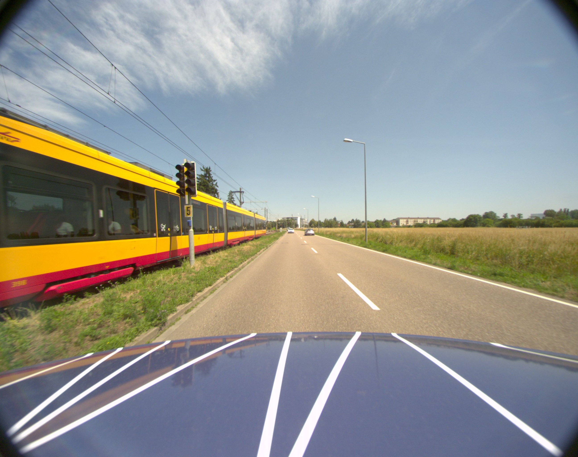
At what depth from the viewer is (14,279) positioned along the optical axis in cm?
322

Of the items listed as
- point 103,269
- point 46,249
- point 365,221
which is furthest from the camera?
point 365,221

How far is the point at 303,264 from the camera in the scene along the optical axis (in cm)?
914

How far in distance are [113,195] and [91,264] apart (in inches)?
67.9

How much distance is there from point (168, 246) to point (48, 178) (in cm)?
372

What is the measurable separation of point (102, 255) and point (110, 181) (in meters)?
1.81

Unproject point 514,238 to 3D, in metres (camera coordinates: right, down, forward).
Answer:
(10.80, 0.39, 9.79)

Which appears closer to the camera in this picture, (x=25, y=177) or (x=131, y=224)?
(x=25, y=177)

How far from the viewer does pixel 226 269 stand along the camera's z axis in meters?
7.42

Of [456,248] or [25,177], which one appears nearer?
[25,177]

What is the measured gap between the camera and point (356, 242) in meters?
19.7

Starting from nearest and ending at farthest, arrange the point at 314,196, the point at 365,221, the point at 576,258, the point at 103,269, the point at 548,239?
the point at 103,269 → the point at 576,258 → the point at 548,239 → the point at 365,221 → the point at 314,196

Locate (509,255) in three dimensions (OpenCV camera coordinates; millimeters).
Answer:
(7398, 826, 6856)

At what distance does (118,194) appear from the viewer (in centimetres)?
518

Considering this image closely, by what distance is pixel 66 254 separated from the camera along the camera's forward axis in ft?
13.0

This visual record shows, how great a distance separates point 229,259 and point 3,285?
638 cm

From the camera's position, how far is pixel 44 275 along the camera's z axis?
3.61 metres

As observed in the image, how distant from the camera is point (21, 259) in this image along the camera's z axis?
10.8 feet

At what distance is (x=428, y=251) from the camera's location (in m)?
9.96

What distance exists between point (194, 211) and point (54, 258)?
358cm

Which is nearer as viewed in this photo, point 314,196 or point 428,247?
point 428,247

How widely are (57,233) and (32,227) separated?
33 centimetres

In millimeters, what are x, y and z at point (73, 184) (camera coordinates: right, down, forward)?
(-4411, -944, 4139)
